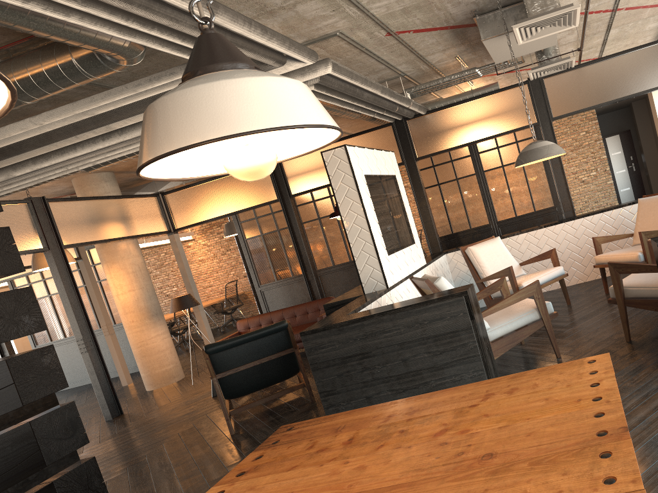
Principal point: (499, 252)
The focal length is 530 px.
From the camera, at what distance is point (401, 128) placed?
296 inches

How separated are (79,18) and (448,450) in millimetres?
2848

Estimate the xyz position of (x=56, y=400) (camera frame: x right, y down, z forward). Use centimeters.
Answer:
(-278, 93, 336)

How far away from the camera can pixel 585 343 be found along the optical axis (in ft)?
14.3

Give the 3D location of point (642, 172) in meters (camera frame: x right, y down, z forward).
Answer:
(3.86, -2.12, 14.32)

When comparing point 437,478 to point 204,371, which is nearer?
point 437,478

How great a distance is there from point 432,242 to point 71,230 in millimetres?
4436

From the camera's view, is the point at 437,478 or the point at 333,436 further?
the point at 333,436

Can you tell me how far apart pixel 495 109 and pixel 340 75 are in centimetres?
306

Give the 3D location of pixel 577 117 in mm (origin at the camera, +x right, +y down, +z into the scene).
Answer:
(1734, -2984, 11827)

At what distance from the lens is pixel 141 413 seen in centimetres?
627

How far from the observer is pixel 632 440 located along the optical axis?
8.77 feet

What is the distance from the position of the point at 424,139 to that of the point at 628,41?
3.59 metres

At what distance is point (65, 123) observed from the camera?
3.98 metres

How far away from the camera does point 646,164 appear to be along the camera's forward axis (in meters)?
13.3

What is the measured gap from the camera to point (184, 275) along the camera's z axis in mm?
8190

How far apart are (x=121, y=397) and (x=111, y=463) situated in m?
3.60

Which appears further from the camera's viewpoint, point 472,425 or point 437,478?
point 472,425

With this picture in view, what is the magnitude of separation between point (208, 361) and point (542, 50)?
195 inches

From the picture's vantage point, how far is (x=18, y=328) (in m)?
3.20

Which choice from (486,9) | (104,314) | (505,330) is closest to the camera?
(505,330)

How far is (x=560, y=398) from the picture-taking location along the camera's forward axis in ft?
4.69

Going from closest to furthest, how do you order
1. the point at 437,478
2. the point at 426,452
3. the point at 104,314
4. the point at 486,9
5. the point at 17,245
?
1. the point at 437,478
2. the point at 426,452
3. the point at 486,9
4. the point at 17,245
5. the point at 104,314
